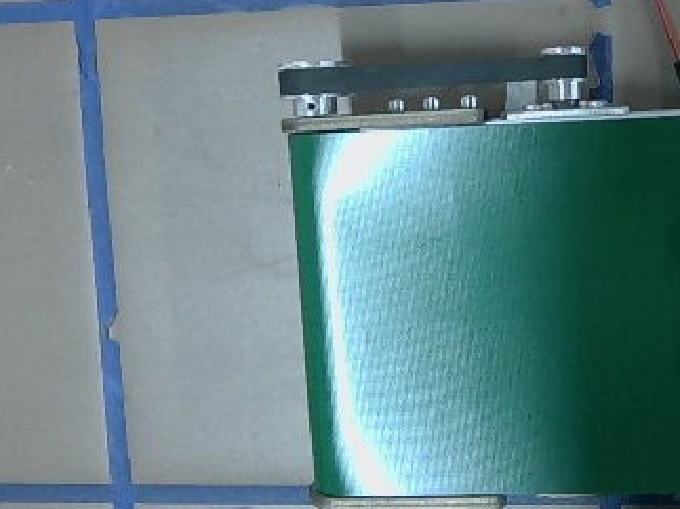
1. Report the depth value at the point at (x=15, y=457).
0.522 m
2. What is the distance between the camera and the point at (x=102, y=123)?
0.477 m
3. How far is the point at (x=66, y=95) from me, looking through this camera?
0.478 m
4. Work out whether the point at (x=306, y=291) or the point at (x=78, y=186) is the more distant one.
the point at (x=78, y=186)
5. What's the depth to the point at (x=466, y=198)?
0.375 m
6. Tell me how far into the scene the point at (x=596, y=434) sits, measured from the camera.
0.382 m
